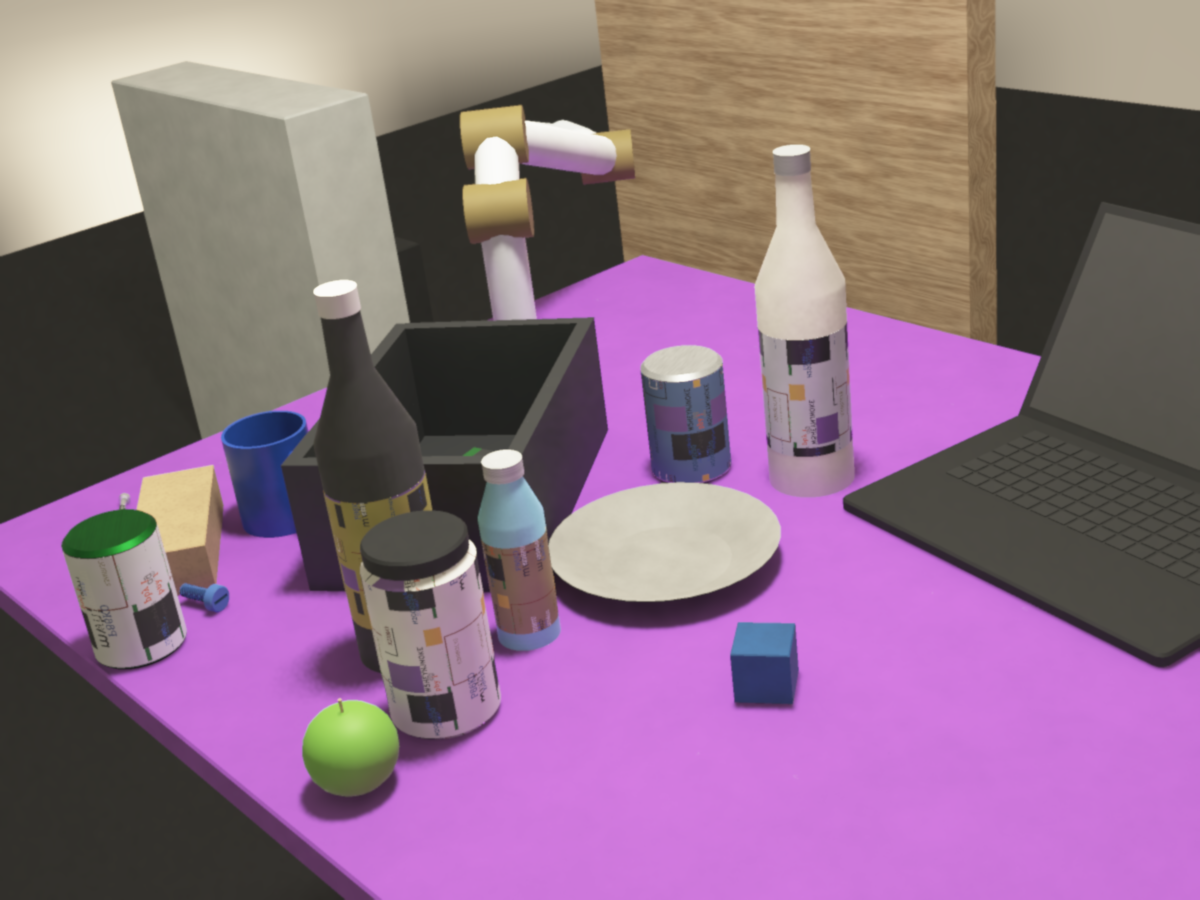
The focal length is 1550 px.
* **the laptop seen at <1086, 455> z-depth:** 4 feet
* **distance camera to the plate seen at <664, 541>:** 4 feet
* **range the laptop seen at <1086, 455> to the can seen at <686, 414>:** 1 foot
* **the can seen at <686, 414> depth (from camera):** 4 feet
